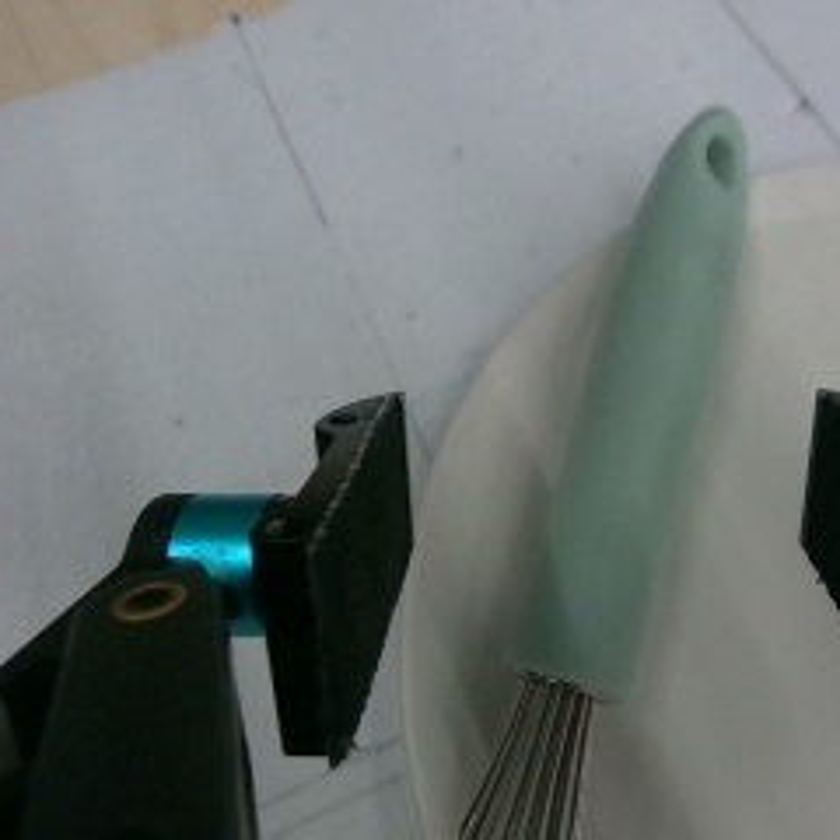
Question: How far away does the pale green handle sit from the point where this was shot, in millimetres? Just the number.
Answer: 125

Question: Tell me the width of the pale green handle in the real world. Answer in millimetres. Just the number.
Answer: 22

